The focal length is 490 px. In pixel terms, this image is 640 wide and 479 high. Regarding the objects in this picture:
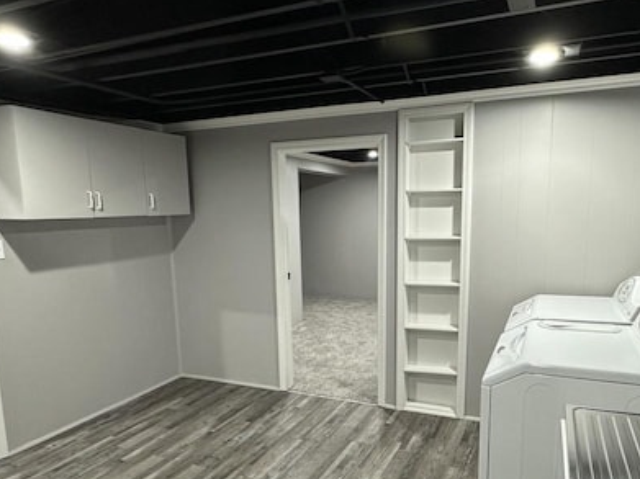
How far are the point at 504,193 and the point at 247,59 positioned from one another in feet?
6.10

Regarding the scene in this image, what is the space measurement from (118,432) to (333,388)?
1.75 meters

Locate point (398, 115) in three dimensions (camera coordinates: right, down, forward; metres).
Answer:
(0.57, -0.87, 3.58)

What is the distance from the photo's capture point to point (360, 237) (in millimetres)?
8432

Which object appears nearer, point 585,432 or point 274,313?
point 585,432

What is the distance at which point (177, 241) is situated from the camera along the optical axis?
4569 mm

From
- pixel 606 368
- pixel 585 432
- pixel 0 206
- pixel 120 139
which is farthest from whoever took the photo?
pixel 120 139

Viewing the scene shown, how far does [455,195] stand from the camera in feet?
11.8

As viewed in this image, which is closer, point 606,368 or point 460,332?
point 606,368

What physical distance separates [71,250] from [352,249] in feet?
17.8

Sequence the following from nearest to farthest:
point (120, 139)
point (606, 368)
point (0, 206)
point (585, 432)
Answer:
point (585, 432), point (606, 368), point (0, 206), point (120, 139)

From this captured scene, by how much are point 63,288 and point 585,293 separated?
3.64 metres

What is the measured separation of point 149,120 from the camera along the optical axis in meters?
4.33

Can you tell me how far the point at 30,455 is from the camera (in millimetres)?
3190

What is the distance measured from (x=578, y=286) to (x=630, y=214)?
0.54 m

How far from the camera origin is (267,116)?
4.01m

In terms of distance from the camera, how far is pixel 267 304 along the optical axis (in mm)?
4210

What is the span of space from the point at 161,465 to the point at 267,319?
1.52 metres

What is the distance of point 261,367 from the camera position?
4.27 m

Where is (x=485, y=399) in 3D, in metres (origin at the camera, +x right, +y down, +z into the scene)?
(0.68, 0.66, 1.91)

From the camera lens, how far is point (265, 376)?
4256 mm

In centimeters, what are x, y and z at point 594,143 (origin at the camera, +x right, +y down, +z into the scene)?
(174, -60, 309)

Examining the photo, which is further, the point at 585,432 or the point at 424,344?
the point at 424,344
